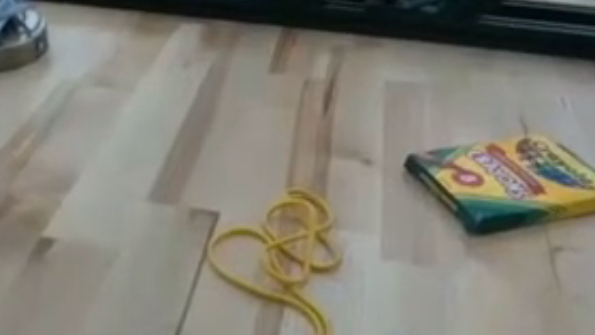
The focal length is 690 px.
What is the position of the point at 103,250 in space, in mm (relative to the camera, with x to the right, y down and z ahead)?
(-99, 42, 340)

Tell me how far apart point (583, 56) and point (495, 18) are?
0.076 metres

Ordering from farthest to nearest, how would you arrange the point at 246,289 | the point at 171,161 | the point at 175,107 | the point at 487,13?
the point at 487,13 → the point at 175,107 → the point at 171,161 → the point at 246,289

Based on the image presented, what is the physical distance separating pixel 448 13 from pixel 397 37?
1.72 inches

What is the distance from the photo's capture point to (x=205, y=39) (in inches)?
22.79

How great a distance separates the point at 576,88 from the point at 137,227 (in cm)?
36.7

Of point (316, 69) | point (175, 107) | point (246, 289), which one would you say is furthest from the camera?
point (316, 69)

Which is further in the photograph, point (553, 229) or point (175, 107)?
point (175, 107)

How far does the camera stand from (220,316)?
0.311 m

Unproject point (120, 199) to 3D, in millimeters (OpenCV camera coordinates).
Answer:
(-100, 18, 380)

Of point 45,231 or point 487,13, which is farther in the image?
point 487,13

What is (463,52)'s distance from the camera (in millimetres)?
605

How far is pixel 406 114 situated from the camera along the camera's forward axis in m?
0.498

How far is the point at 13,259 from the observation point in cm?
32.7

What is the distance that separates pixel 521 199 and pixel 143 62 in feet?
0.958

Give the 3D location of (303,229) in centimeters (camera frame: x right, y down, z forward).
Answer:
(0.2, 3.4, 37.3)

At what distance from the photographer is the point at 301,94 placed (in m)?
0.510

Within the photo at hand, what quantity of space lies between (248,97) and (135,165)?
0.117m

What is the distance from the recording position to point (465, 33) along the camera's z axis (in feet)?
2.001

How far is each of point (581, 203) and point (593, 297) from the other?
0.072m

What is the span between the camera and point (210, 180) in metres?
0.405

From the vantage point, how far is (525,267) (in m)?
0.365

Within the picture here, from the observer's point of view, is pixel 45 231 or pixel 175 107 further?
pixel 175 107
